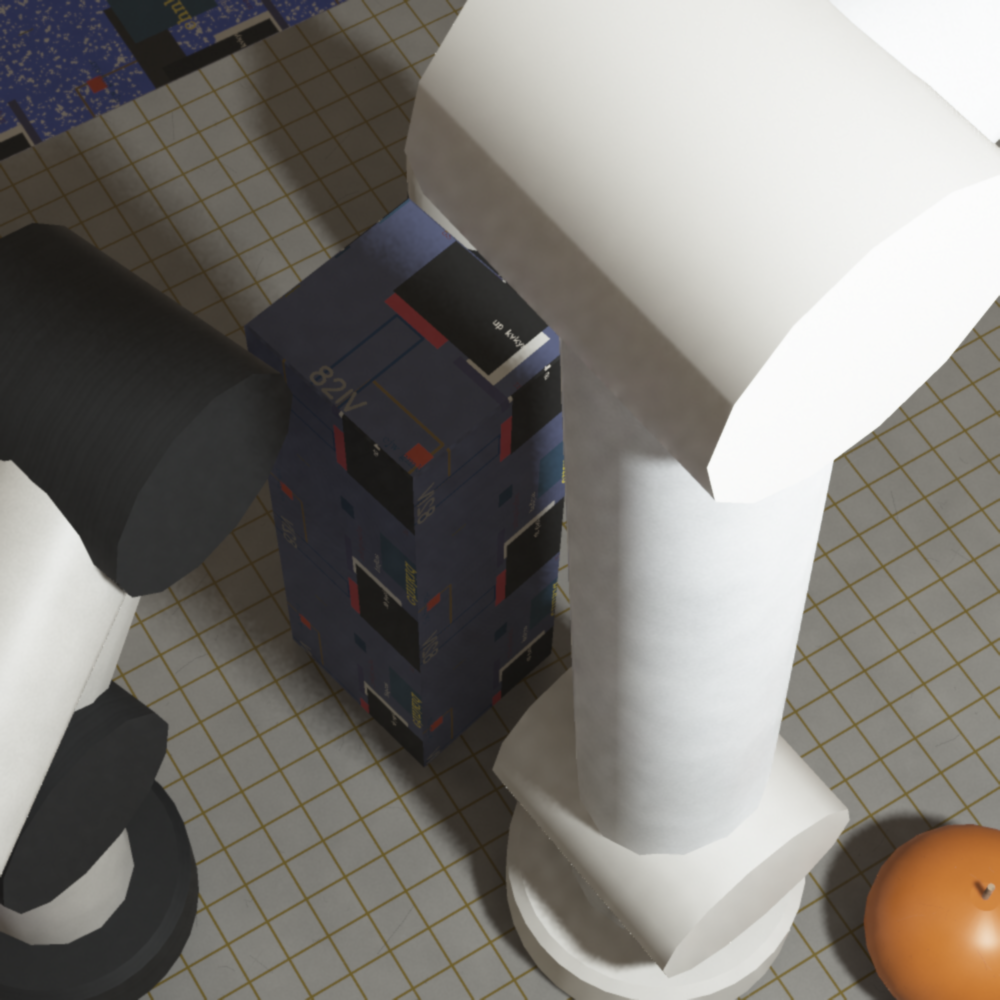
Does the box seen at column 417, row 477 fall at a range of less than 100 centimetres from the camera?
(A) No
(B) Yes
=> (B) Yes
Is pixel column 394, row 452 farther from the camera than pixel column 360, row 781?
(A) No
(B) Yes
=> (A) No
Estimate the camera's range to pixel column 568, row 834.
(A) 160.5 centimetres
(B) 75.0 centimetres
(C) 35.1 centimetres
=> (B) 75.0 centimetres
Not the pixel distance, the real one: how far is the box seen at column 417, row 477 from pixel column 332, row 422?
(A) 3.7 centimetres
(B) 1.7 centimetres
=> (A) 3.7 centimetres
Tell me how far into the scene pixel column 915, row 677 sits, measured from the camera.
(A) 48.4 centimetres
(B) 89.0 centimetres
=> (B) 89.0 centimetres
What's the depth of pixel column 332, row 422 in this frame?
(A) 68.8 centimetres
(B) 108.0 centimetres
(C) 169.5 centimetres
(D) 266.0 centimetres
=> (A) 68.8 centimetres
